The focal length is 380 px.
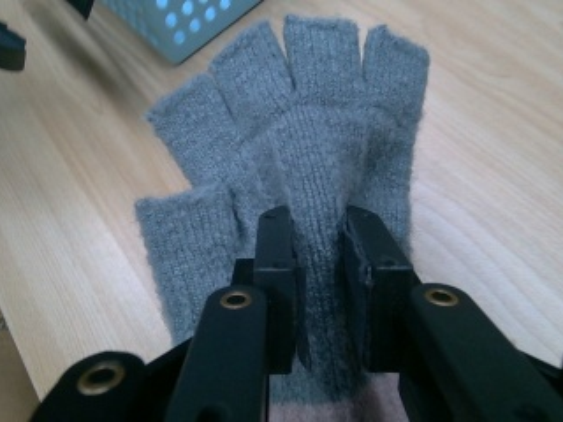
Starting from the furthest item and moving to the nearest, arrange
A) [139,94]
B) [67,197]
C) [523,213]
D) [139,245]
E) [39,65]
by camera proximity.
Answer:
[39,65], [139,94], [67,197], [139,245], [523,213]

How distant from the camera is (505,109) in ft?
0.808

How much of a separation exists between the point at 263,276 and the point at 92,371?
0.102 feet

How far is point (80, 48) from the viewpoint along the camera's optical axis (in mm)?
328

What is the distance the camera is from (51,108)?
0.306 m

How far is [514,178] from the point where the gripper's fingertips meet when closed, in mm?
176

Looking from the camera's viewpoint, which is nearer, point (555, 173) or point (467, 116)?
point (555, 173)

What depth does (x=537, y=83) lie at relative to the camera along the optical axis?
250mm

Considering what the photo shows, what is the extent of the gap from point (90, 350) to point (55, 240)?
0.081m

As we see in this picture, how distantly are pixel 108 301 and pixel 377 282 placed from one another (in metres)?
0.209

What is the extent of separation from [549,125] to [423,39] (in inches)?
4.16

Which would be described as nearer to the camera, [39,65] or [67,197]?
[67,197]

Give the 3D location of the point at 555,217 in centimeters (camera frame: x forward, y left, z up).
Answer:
(21.6, -15.6, -0.4)

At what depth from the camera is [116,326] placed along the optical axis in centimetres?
22.7

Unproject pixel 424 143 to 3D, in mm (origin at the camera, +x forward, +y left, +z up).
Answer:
(245, -92, 44)

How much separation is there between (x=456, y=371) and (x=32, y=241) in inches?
11.18

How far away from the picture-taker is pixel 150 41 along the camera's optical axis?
298 millimetres

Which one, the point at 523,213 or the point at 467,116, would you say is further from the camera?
the point at 467,116

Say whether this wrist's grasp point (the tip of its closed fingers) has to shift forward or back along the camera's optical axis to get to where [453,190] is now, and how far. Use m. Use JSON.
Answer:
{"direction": "forward", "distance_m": 0.118}

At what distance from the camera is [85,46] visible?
328 millimetres

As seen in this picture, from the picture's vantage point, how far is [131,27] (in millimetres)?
329

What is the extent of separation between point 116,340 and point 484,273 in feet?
0.699

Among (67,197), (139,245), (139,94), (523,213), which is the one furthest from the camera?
(139,94)

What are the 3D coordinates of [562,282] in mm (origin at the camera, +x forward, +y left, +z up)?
(202, -150, -38)

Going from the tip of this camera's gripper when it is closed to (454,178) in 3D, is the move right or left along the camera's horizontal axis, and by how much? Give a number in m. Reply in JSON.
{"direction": "right", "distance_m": 0.097}

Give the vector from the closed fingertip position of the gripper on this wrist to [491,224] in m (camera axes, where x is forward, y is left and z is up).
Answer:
(0.107, -0.112, -0.001)

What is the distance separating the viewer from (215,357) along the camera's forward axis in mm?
54
